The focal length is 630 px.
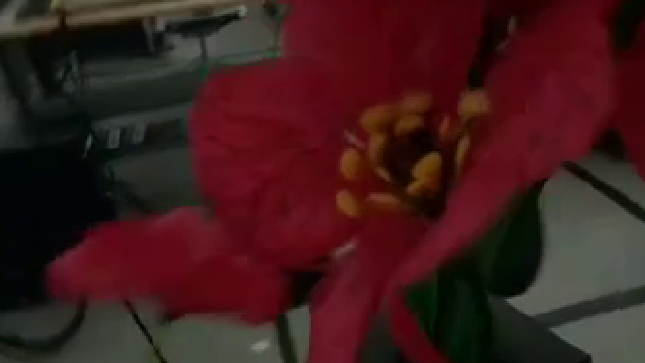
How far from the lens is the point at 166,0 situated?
238.8 cm

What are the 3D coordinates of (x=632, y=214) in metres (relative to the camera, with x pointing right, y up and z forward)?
(1.222, -0.130, 2.379)

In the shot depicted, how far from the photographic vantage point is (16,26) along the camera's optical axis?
231.3cm

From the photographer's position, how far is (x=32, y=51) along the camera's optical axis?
2559 mm

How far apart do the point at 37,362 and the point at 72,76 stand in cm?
124.1

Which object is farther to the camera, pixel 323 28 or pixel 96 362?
pixel 96 362

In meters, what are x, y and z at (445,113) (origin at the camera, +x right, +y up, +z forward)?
(0.016, 0.009, 0.081)

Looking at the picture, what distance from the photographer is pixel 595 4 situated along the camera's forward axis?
75 millimetres

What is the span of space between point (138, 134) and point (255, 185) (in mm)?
2874

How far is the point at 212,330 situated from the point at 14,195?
2.522 feet

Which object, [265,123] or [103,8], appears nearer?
[265,123]

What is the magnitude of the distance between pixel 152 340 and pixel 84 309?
1.121ft

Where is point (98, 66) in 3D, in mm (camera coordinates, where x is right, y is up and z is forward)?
(-965, 494, 2831)

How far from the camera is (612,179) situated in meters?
2.64

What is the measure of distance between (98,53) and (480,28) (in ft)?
9.74

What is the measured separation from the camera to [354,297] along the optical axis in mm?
77

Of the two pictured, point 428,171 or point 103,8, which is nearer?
point 428,171

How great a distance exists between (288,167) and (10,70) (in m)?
2.77

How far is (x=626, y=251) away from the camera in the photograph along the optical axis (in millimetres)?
2157

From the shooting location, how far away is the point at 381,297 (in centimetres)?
7.5

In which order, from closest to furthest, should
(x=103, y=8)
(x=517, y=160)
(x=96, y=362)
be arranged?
(x=517, y=160)
(x=96, y=362)
(x=103, y=8)

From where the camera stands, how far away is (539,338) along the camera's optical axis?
0.256 feet

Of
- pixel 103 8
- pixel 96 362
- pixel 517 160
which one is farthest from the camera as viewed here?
pixel 103 8
